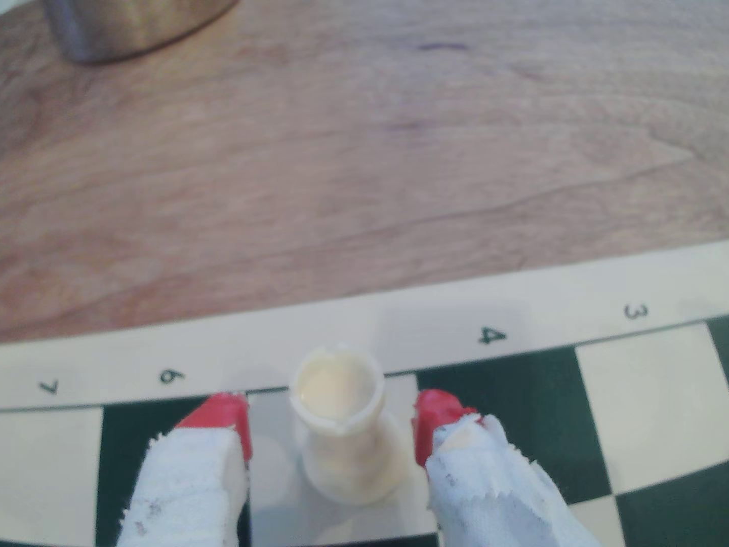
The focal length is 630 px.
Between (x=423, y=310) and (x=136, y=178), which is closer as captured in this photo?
(x=423, y=310)

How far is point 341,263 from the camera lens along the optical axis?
158mm

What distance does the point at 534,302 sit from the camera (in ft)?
0.472

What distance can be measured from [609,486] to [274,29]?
21.2 centimetres

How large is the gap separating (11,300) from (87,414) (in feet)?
0.178

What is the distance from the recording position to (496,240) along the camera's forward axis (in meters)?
0.157

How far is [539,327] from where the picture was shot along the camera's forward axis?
0.457 ft

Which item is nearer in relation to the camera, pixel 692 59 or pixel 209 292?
pixel 209 292

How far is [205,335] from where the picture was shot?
147 millimetres

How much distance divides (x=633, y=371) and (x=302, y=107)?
0.437 ft

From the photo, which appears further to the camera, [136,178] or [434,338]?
[136,178]

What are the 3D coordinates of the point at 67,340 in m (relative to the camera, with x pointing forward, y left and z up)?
(0.150, 0.079, -0.018)

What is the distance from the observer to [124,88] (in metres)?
0.226

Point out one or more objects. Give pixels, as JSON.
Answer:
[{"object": "white rook", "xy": [342, 425]}]

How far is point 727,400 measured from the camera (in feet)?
0.394

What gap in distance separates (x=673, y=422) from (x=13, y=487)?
15.7 centimetres

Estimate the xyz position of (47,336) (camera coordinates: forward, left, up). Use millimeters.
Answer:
(151, 87, -17)

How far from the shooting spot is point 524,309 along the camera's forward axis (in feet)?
0.469
